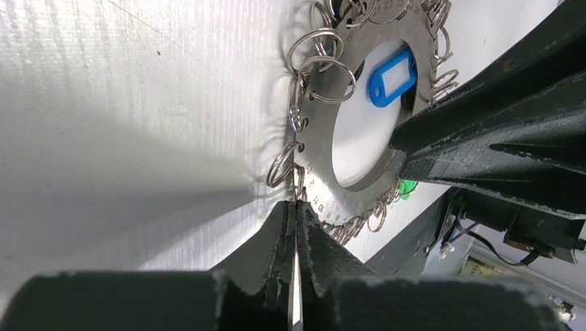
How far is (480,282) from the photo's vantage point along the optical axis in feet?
0.109

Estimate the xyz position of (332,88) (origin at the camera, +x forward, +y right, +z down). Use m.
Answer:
(0.160, 0.017, -0.035)

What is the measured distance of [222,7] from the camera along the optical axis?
115 mm

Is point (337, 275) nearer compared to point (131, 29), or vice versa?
point (337, 275)

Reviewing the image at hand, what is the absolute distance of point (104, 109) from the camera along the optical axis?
9.7 centimetres

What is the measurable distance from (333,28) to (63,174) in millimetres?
114

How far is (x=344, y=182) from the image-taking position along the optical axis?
8.16 inches

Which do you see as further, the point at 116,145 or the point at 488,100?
the point at 488,100

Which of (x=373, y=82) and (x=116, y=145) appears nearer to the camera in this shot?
(x=116, y=145)

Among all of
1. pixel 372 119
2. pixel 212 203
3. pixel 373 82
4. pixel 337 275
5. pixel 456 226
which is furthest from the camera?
pixel 456 226

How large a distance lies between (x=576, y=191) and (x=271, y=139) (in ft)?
0.434

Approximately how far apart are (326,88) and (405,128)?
4.2 cm

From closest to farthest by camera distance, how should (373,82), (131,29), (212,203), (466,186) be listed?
(131,29) < (212,203) < (466,186) < (373,82)

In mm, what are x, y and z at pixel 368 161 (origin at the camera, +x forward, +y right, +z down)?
(219, 46, -3)

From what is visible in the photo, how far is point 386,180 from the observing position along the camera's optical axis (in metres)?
0.232

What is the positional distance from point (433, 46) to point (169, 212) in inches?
7.20

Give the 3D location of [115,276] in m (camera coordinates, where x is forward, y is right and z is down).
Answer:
(0.034, -0.017, 0.011)

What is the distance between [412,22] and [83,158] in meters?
0.168

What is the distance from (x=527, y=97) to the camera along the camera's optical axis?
13.1cm

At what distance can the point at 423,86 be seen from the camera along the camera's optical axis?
0.728 ft

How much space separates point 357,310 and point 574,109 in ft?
0.432

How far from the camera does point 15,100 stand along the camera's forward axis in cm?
8.1

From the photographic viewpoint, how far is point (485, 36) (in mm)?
332
